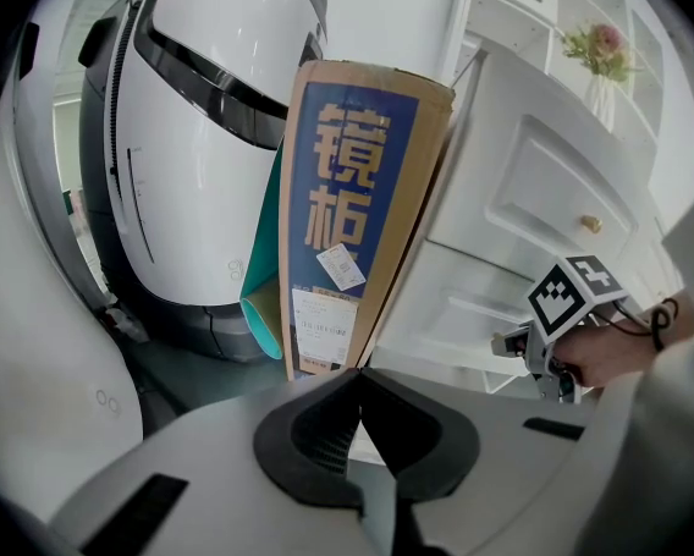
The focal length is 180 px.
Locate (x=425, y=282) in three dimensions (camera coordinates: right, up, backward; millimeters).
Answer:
(106, -6, -237)

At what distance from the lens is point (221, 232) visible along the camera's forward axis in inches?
12.18

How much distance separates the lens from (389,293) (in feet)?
0.806

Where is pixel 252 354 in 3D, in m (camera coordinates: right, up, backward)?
(-0.262, -0.210, -0.460)

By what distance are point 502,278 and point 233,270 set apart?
1.542 ft

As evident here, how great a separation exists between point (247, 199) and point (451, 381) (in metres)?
0.698

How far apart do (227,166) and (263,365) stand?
527 millimetres

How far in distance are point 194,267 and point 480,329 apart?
0.544 meters

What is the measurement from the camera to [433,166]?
0.150 meters

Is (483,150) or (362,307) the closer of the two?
(483,150)

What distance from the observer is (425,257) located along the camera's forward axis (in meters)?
0.216

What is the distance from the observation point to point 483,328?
0.254 m

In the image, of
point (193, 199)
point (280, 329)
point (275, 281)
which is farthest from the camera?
point (275, 281)

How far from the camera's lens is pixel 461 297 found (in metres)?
0.235

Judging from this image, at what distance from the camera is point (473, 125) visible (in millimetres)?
123

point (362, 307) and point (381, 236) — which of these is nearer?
point (381, 236)

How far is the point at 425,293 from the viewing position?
0.246 m

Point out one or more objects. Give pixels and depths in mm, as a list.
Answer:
- drawer (457,320): 258 mm
